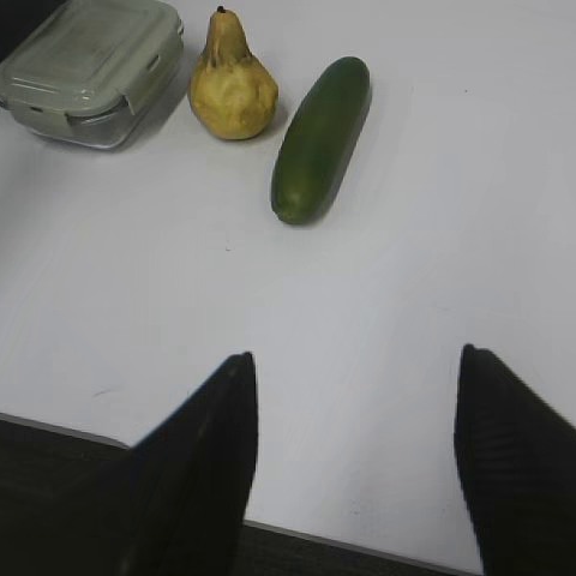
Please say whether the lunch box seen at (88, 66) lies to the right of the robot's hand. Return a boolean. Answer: False
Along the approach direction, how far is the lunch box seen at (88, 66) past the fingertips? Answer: Around 14.3 in
